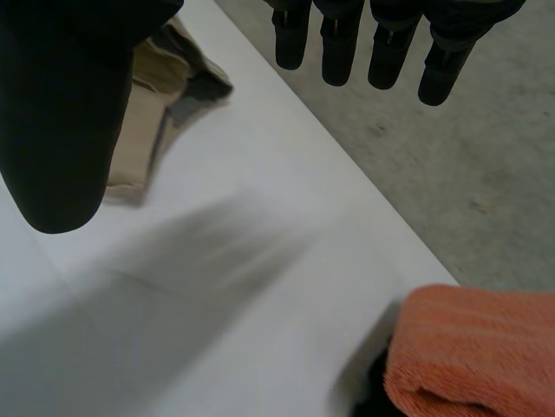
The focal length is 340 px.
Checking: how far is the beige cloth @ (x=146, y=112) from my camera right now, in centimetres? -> Close to 32cm.
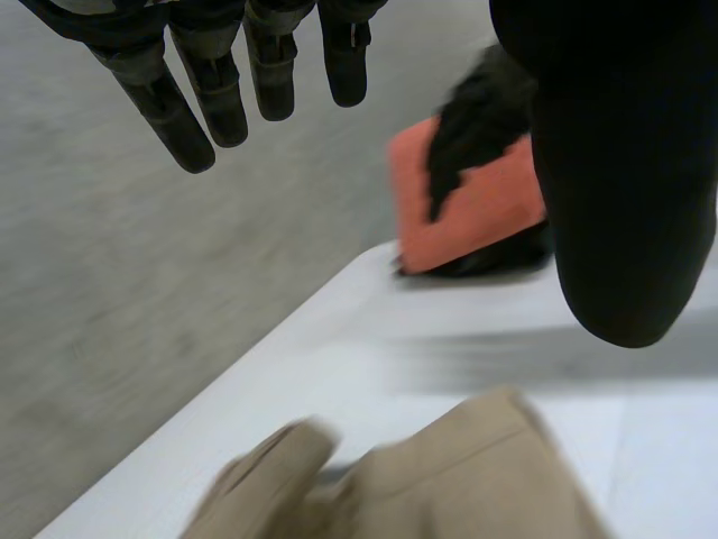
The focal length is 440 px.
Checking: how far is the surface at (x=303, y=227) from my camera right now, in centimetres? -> Close to 83cm.
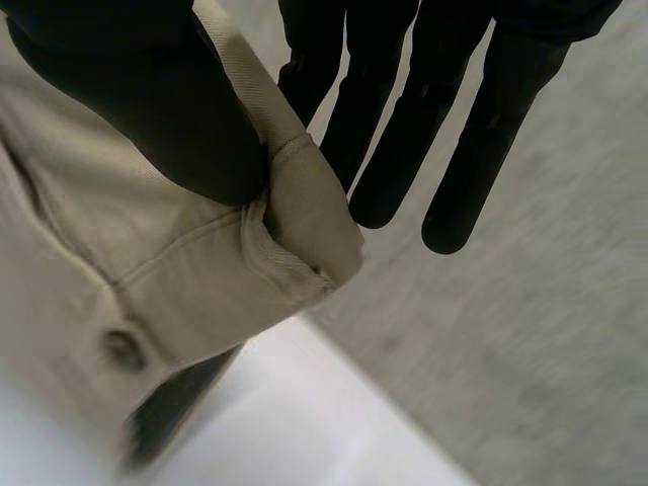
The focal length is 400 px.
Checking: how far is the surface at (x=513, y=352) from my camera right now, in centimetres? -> Close to 53cm.
